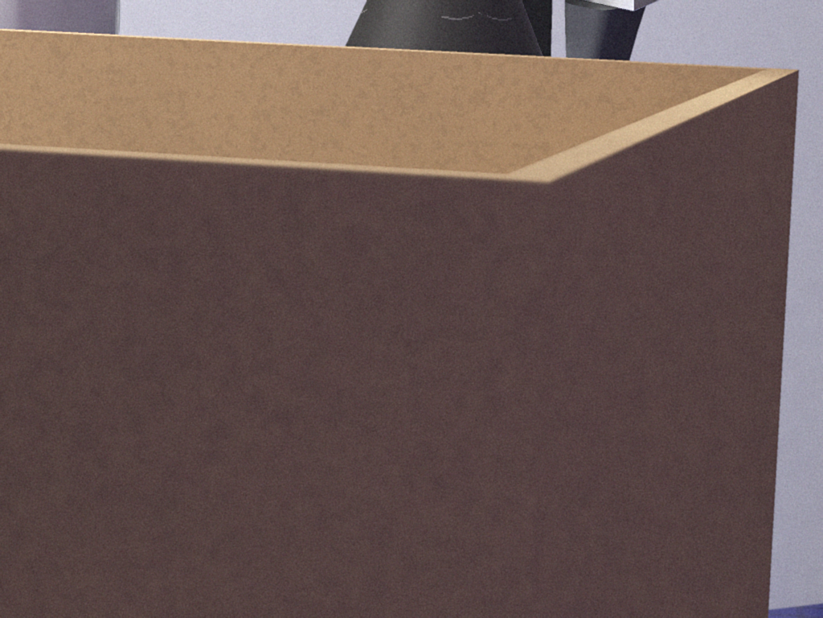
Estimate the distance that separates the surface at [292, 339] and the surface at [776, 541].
The distance from the surface at [292, 339] to the surface at [776, 541] is 4070 mm.
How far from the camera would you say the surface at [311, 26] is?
Relative to the camera, the surface at [311, 26] sits at a depth of 3862 mm.
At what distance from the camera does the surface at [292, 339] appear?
The camera is separated from the surface at [292, 339] by 383 mm.
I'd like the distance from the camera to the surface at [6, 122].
Along the camera's viewing axis, the surface at [6, 122] is 700 mm out.
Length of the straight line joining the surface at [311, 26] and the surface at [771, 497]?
The real-world distance between the surface at [311, 26] and the surface at [771, 497] is approximately 3225 mm.
